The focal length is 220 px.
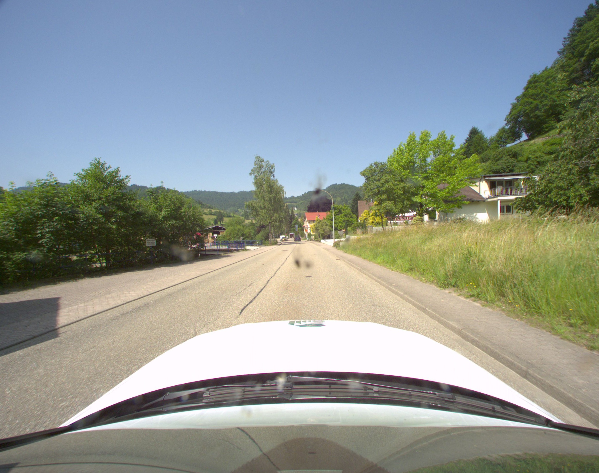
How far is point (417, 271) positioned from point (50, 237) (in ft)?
53.7

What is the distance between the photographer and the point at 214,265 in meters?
13.7

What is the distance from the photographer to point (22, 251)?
10151mm

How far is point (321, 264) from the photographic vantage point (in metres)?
12.1

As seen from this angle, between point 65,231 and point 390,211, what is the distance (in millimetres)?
23405

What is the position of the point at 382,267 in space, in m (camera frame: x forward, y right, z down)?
(9.50, 3.35, 1.35)

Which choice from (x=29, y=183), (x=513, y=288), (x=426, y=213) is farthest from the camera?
(x=426, y=213)

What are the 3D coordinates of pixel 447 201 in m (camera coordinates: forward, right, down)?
(26.14, 16.74, -3.91)

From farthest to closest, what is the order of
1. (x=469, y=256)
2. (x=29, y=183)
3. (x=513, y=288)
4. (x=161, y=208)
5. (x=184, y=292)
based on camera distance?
1. (x=161, y=208)
2. (x=29, y=183)
3. (x=184, y=292)
4. (x=469, y=256)
5. (x=513, y=288)

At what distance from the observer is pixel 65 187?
12716 millimetres

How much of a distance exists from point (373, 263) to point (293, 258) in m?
6.65

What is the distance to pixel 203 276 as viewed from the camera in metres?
10.0

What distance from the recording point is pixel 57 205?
1180 centimetres

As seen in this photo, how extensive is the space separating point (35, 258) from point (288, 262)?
11.8m

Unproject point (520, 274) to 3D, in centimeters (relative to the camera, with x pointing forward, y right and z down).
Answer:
(395, 381, 69)

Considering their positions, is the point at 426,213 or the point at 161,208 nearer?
the point at 161,208

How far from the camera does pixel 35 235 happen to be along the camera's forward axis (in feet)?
36.0

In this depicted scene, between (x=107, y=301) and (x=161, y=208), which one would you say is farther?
(x=161, y=208)

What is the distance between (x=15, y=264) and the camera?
9500mm

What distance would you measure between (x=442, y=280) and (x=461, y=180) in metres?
23.2

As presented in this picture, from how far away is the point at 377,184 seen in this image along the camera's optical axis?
21.6 meters

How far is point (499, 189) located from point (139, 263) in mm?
34812

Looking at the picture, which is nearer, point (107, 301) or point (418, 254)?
point (107, 301)
